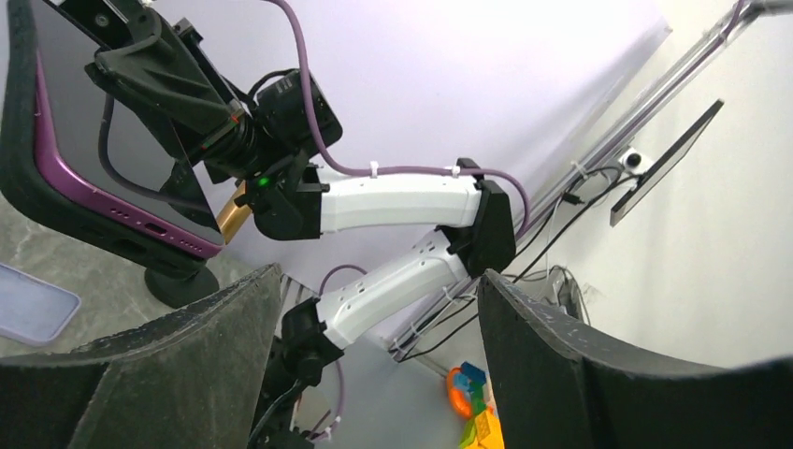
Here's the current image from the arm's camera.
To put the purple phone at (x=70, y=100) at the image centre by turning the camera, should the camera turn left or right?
left
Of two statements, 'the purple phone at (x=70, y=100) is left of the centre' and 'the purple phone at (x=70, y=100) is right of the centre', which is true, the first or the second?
the first
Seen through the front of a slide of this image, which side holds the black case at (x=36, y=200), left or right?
left
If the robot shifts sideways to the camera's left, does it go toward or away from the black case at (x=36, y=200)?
toward
